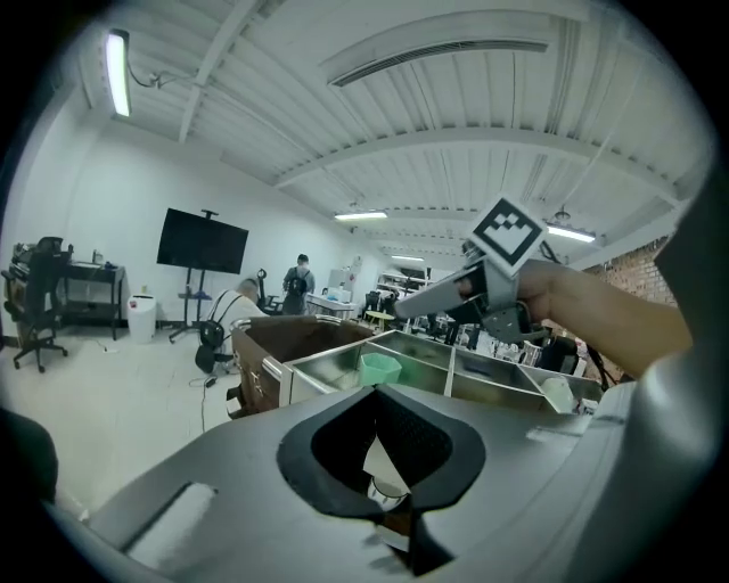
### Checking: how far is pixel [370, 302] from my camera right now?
4.72 m

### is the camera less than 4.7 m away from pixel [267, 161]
yes

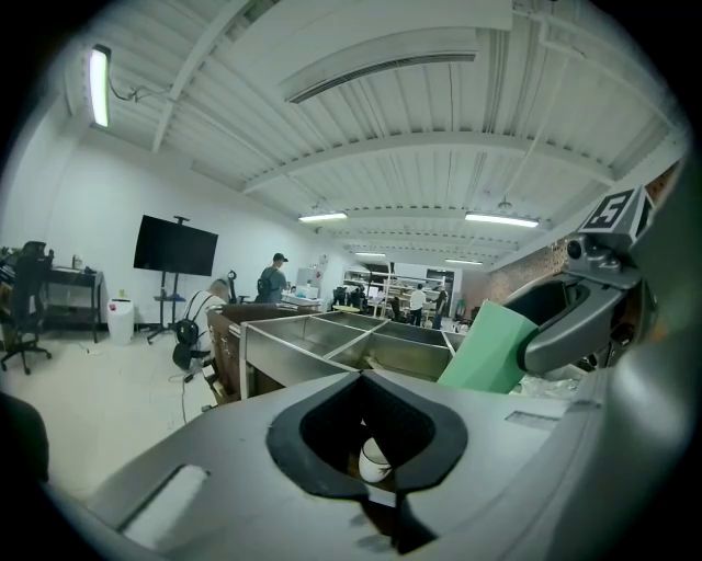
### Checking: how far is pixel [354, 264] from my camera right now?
4.83 m

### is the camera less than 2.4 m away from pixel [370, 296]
no

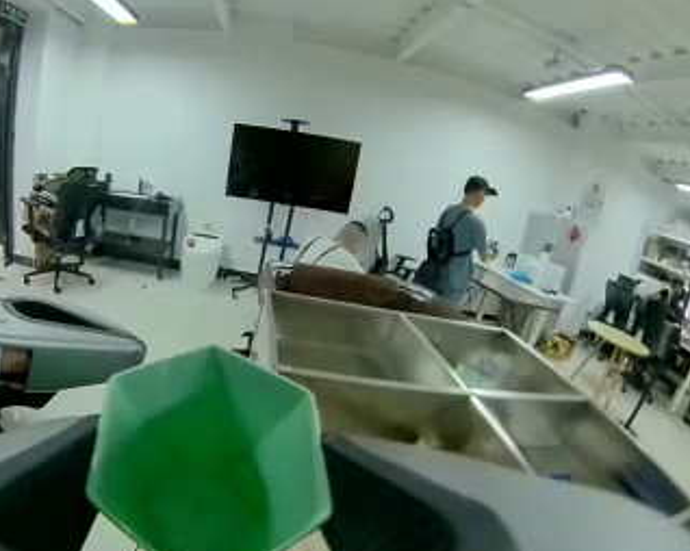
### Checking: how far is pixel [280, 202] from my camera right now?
3.06 m

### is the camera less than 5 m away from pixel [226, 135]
yes

